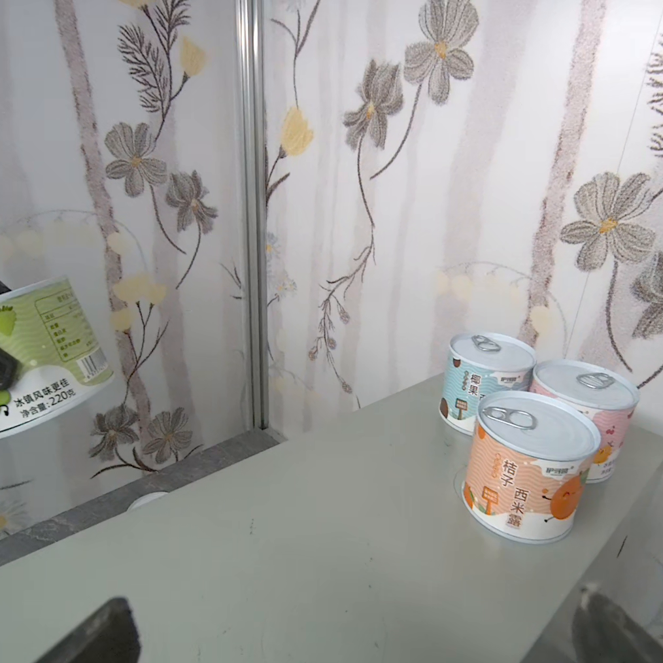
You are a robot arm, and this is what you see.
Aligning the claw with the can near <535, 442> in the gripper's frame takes 0.11m to the right and 0.07m down.
